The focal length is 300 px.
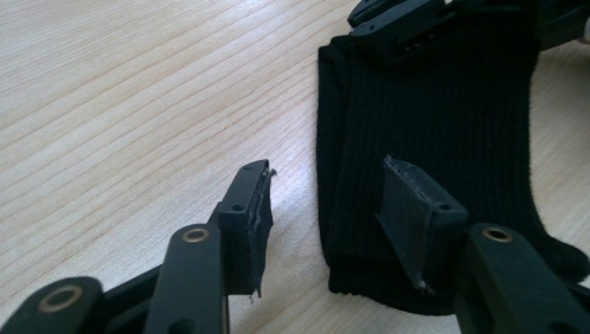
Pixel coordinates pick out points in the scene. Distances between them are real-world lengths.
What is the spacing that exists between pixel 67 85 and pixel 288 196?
0.408ft

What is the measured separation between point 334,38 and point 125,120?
4.50 inches

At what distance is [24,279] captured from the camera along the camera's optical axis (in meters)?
0.11

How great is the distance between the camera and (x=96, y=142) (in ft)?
0.45

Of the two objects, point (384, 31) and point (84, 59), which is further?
point (84, 59)

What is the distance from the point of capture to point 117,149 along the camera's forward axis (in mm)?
136

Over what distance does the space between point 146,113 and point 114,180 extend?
3.5 cm

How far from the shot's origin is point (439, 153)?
125mm

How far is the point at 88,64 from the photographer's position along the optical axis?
0.15 m

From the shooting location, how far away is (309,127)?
0.14 metres

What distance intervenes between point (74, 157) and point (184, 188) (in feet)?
0.17

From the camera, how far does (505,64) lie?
0.15 m

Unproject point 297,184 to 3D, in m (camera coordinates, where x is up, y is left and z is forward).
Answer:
(-0.008, -0.001, 0.133)

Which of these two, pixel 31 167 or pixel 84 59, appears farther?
pixel 84 59

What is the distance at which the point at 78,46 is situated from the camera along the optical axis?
16.0 centimetres

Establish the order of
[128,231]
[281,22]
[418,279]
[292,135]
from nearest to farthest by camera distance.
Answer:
[418,279] → [128,231] → [292,135] → [281,22]

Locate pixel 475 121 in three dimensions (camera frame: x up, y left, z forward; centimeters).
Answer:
(2.0, -7.9, 13.2)

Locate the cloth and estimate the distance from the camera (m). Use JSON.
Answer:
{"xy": [430, 118], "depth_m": 0.134}
